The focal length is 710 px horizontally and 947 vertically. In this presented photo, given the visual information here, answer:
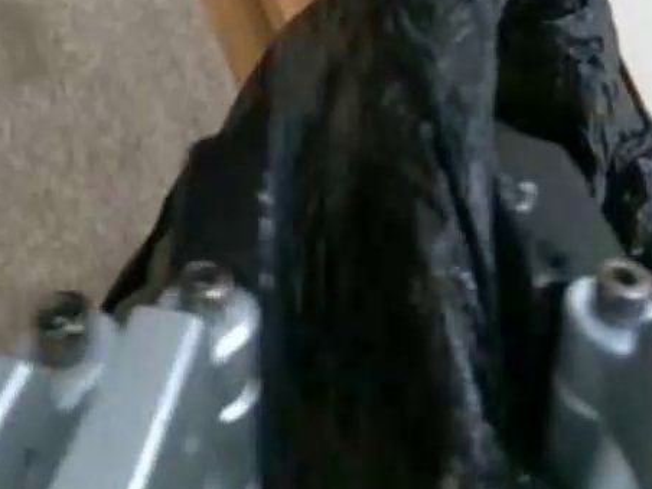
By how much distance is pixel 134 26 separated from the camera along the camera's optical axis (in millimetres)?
503

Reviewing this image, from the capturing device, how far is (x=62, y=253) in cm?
37.8

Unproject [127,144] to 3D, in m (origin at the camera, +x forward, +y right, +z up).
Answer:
(0.454, -0.131, 0.049)

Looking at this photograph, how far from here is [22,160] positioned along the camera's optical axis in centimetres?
37.4

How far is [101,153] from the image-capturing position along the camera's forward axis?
43.0cm

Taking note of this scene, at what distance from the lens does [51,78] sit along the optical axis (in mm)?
413

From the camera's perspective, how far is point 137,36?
1.653 ft

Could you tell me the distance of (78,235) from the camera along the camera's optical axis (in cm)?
39.3

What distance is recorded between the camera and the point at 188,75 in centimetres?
54.3

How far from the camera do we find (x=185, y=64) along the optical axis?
54.6 cm

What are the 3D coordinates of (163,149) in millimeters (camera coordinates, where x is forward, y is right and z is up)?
(485, -115, 50)
